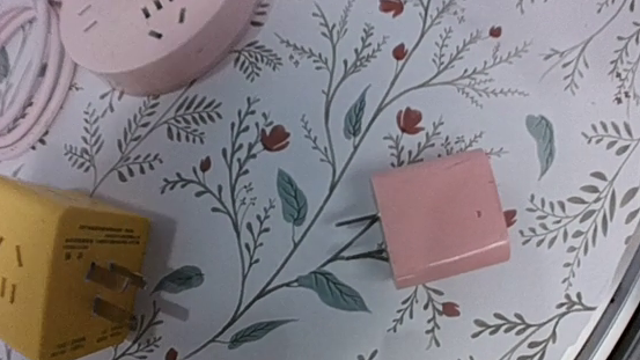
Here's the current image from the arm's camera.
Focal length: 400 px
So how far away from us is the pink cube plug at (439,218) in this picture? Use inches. 5.1 in.
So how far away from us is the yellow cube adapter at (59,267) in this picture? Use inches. 4.1 in.
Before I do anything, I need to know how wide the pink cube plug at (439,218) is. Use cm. 4.1 cm.
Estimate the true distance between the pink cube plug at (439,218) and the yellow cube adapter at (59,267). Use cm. 12.8 cm.
